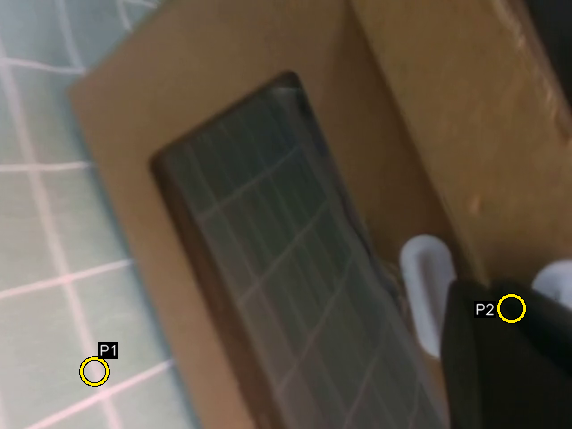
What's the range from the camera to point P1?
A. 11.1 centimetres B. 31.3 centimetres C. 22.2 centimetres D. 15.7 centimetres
C.
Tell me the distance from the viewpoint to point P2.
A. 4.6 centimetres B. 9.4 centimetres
B.
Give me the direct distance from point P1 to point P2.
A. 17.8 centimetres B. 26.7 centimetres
A.
